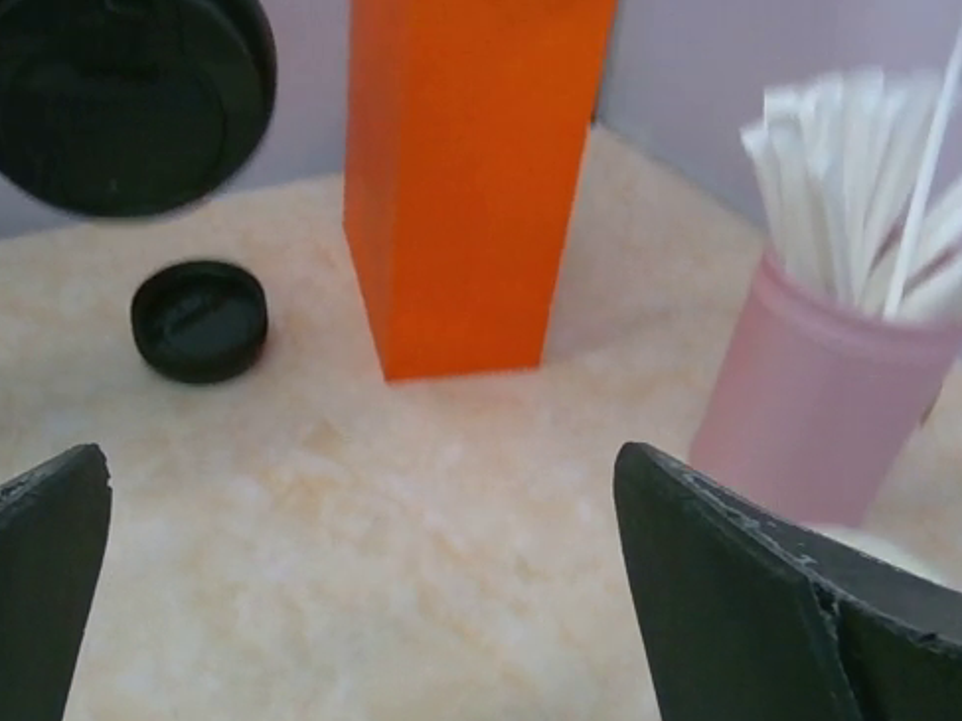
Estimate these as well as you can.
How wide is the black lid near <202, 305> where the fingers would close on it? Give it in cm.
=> 9.0 cm
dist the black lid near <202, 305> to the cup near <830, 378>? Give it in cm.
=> 39.1 cm
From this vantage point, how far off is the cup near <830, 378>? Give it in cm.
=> 42.2 cm
